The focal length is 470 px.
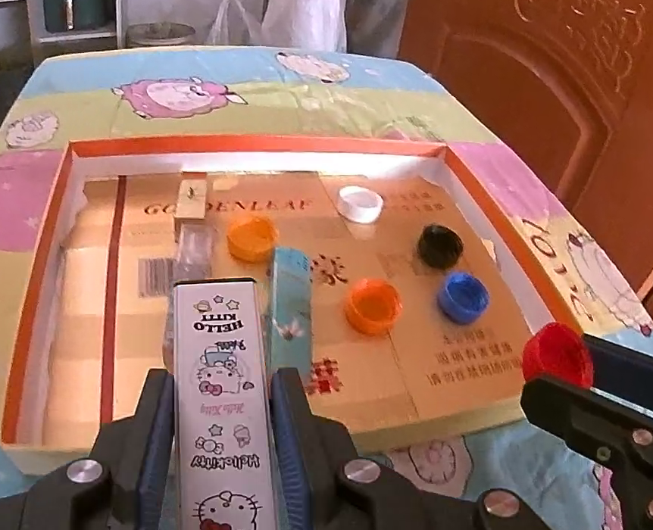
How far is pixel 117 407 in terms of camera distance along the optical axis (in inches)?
7.47

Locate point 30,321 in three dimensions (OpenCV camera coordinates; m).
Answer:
(-0.136, 0.027, 0.185)

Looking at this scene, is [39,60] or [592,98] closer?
[592,98]

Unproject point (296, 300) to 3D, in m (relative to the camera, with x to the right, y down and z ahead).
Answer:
(-0.015, 0.019, 0.242)

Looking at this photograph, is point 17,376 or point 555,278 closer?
point 17,376

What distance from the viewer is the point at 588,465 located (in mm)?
218

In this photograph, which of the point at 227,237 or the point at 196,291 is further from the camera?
the point at 227,237

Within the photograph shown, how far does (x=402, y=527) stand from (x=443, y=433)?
0.149 metres

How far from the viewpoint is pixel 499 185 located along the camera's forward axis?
1.390ft

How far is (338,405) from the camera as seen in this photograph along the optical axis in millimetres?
218

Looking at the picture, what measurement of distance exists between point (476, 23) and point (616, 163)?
0.424m

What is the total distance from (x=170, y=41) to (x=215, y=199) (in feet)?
5.247

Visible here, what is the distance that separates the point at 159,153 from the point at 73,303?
13.7cm

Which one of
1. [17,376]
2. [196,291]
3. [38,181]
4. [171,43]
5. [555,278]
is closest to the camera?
[196,291]

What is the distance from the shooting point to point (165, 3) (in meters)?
1.699

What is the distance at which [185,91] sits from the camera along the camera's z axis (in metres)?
0.448

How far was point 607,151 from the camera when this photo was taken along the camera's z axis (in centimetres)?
61.1

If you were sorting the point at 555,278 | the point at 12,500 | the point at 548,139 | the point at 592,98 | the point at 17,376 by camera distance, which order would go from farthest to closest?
the point at 548,139 → the point at 592,98 → the point at 555,278 → the point at 17,376 → the point at 12,500

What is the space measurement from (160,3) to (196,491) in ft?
6.856

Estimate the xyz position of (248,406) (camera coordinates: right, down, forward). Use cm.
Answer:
(-1.9, 3.6, 11.3)

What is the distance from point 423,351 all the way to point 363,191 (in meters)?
0.129

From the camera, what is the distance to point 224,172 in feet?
1.099

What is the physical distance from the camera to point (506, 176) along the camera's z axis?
44.5 centimetres
